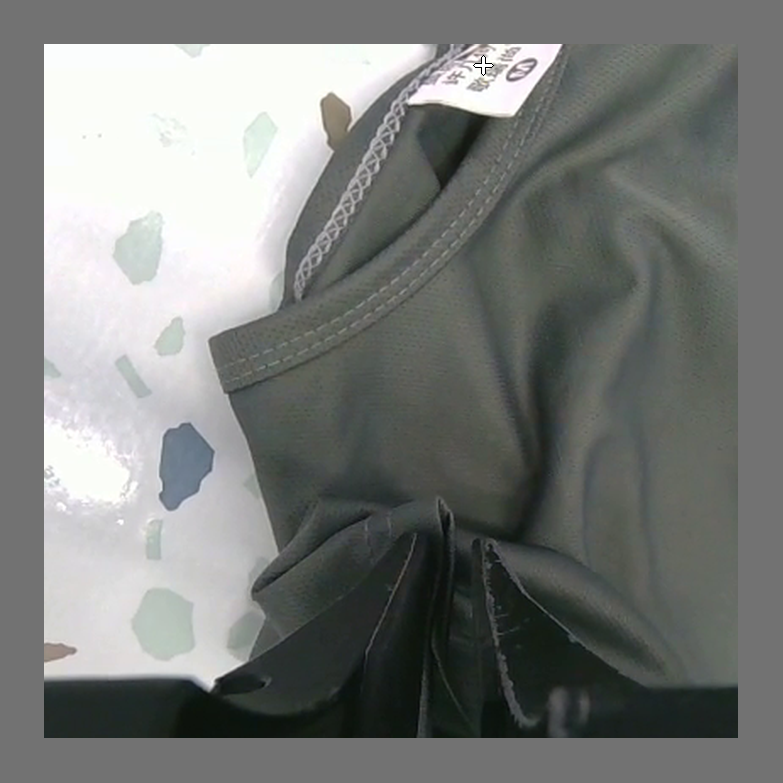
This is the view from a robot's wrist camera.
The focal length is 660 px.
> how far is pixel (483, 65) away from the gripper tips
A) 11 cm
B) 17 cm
A
